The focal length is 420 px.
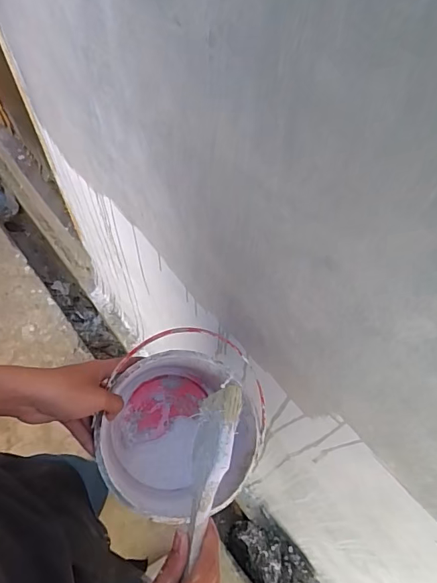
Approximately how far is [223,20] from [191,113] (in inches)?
4.07

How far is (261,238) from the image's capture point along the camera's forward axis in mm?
405

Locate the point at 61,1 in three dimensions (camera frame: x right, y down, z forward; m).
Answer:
(-0.186, -0.343, 0.494)

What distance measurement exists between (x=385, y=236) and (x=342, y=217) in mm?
37

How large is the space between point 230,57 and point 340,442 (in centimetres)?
43.8

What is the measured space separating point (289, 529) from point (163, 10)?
120.0cm

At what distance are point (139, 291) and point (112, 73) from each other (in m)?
0.668

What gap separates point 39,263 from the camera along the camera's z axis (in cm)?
185.1

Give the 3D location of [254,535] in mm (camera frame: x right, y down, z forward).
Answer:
(101, 689, 1183)

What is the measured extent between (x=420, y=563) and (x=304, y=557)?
0.702 metres

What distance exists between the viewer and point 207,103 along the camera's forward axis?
358mm

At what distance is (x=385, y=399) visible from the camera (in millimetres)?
380

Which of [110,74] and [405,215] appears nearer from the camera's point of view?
[405,215]

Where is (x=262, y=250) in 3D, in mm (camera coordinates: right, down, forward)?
(44, -40, 417)

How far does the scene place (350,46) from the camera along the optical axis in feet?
0.722

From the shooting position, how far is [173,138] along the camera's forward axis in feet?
1.449

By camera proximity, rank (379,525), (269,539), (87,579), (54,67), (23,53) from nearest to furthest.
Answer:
(87,579), (379,525), (54,67), (23,53), (269,539)

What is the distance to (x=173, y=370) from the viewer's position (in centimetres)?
66.9

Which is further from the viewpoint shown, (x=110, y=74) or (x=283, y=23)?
(x=110, y=74)

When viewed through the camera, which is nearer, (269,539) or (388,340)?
(388,340)

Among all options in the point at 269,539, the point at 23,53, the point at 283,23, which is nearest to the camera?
the point at 283,23

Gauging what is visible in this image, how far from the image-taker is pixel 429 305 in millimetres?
276

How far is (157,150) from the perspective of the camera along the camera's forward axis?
487mm
